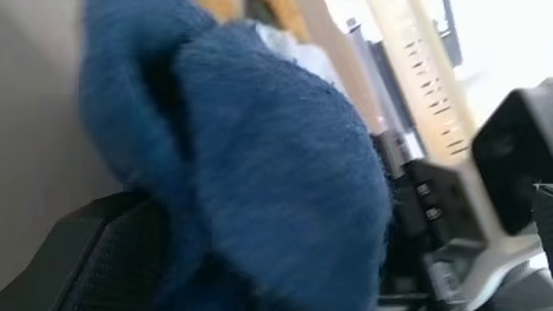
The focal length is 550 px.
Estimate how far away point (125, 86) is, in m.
0.09
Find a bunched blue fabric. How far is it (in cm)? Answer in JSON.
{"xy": [259, 202], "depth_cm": 8.8}
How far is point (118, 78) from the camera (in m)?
0.09
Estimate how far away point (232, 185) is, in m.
0.09
